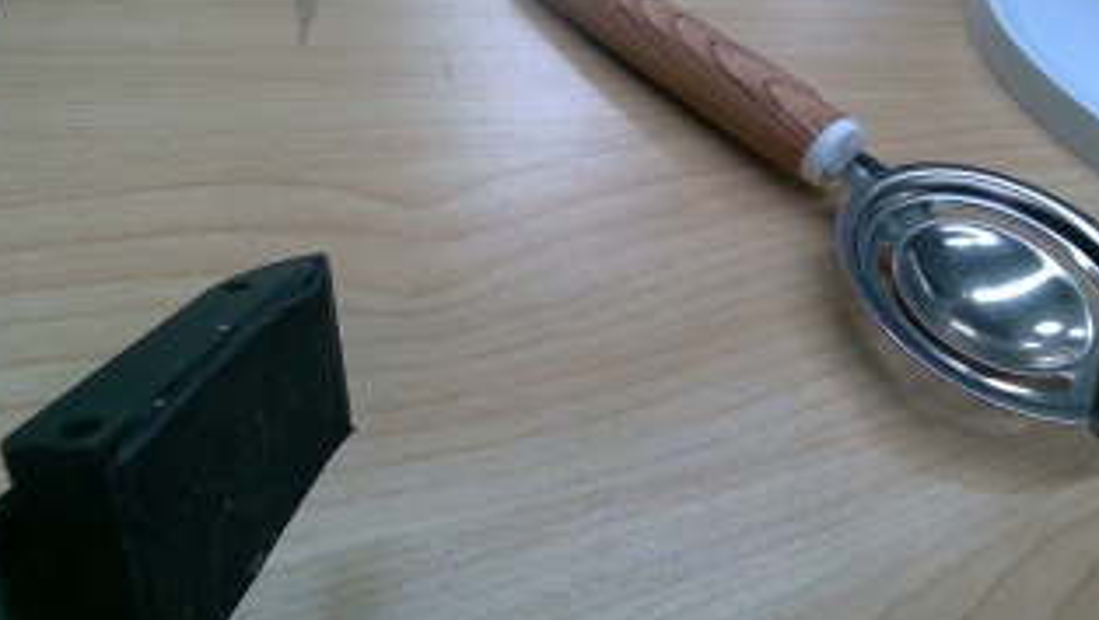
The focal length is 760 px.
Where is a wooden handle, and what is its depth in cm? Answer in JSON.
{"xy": [726, 82], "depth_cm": 18.5}
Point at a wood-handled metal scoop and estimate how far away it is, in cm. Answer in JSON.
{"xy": [981, 267], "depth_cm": 15.8}
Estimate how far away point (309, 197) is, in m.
0.159
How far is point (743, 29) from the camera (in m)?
0.239
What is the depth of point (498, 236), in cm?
16.0
